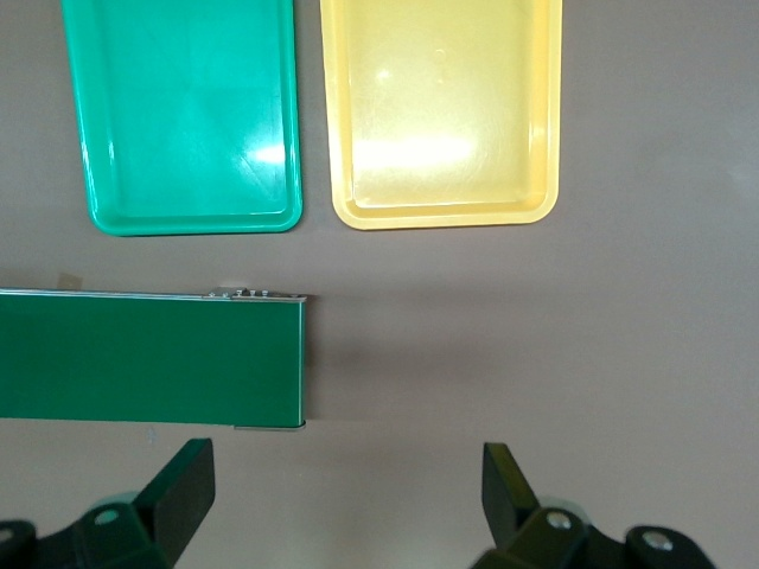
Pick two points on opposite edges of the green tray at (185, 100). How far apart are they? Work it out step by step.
Real size ~ 24.9 cm
Opposite edges: (79, 118), (296, 113)
Apparent size = sqrt((296 - 79)**2 + (118 - 113)**2) = 217 px
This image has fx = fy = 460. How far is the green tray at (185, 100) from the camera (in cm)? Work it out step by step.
Distance from the camera = focal length * real size / apparent size = 460 * 24.9 / 217 = 52.8 cm
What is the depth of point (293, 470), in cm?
61.9
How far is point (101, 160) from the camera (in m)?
0.540
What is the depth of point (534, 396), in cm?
60.4
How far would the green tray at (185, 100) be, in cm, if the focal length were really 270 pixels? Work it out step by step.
Distance from the camera = focal length * real size / apparent size = 270 * 24.9 / 217 = 31.0 cm
